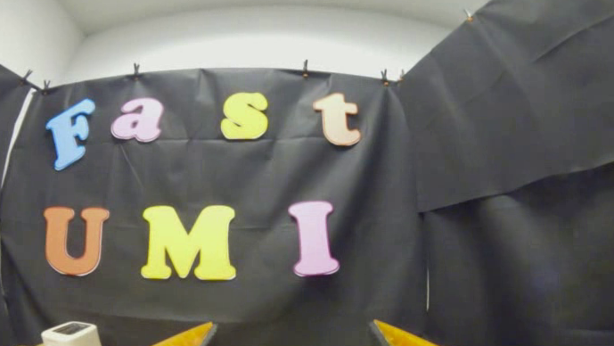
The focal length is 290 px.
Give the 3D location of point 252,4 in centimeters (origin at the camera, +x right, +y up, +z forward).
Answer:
(-35.1, 138.1, 167.5)

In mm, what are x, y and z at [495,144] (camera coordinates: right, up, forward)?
(584, 124, 747)

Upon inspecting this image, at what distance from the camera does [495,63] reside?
2.401ft

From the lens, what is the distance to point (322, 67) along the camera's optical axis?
4.720 ft

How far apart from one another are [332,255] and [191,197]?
1.942 ft

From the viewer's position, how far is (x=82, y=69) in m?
1.19

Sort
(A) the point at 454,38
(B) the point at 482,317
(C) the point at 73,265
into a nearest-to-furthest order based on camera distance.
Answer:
1. (B) the point at 482,317
2. (C) the point at 73,265
3. (A) the point at 454,38

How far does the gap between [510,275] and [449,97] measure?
2.423ft

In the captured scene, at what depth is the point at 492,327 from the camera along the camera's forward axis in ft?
1.99

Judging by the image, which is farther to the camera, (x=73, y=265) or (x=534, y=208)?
(x=73, y=265)

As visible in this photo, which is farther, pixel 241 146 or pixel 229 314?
pixel 241 146

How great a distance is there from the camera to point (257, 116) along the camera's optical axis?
1.23 metres

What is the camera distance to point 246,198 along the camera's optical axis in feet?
3.51

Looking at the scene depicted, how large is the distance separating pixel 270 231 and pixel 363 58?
1.22 m

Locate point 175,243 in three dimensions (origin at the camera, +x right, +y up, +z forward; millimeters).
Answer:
(-488, -284, 948)

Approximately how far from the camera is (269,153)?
45.91 inches

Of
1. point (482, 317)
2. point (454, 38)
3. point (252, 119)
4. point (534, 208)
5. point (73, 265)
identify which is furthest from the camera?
point (252, 119)

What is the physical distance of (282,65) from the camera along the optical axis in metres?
1.41

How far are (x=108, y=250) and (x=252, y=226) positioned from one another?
58.5cm

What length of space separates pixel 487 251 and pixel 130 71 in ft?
5.84

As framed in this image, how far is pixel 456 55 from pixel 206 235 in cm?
124.3

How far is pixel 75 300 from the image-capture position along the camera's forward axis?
2.377 feet

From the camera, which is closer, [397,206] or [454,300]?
[454,300]
